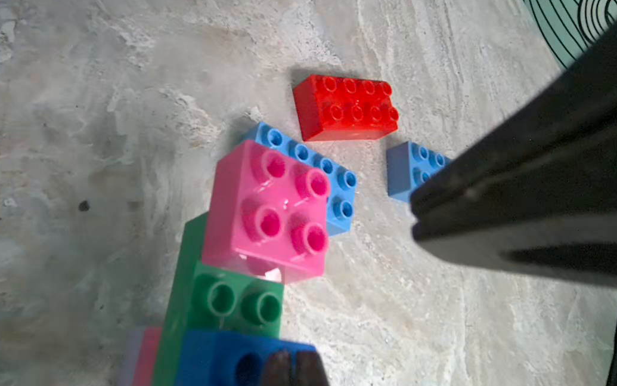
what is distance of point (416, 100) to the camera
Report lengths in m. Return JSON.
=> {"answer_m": 0.30}
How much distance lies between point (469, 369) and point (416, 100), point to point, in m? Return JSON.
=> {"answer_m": 0.17}
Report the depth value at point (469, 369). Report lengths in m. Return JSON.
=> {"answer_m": 0.27}
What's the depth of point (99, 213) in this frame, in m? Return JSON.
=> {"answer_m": 0.16}
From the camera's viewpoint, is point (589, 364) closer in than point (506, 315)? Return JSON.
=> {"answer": false}
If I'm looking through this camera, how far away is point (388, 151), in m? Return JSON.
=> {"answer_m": 0.26}
